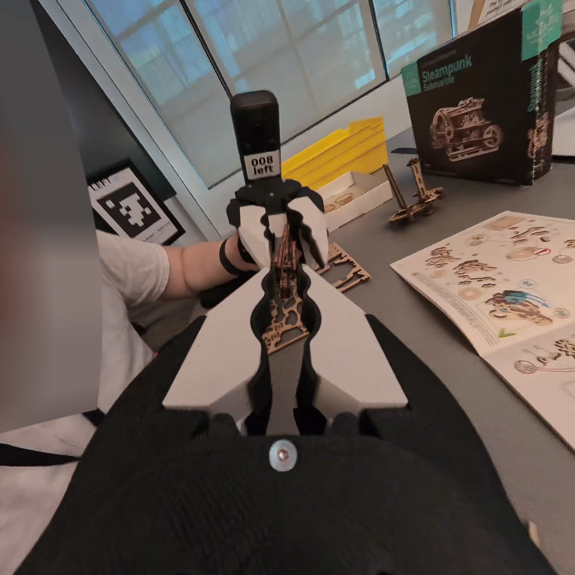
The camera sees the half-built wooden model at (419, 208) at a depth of 338 millimetres.
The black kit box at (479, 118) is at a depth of 300 millimetres.
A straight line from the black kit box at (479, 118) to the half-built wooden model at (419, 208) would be 119 millimetres long.
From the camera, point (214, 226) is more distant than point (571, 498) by 2861 millimetres.
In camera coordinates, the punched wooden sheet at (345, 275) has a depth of 333 millimetres.
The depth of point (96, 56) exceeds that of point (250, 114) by 1890 millimetres.
